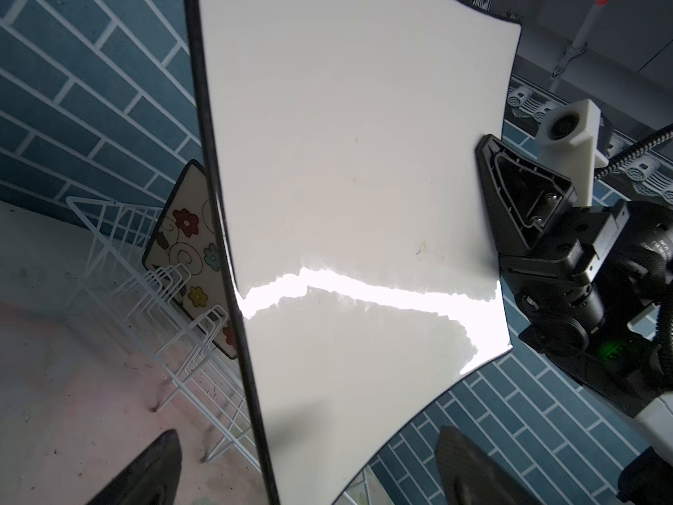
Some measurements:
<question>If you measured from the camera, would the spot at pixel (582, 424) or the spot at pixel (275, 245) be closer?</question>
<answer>the spot at pixel (275, 245)</answer>
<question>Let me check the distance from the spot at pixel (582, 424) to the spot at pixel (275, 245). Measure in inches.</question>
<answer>~33.9 inches</answer>
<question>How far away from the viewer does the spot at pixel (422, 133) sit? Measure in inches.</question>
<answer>~5.8 inches</answer>
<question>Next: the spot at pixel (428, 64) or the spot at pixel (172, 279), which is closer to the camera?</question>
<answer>the spot at pixel (428, 64)</answer>
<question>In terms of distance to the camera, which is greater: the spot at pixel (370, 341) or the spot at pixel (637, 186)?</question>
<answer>the spot at pixel (637, 186)</answer>
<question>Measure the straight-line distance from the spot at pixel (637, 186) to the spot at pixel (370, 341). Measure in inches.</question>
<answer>~35.9 inches</answer>
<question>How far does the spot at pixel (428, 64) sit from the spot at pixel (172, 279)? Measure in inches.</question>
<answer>~15.7 inches</answer>
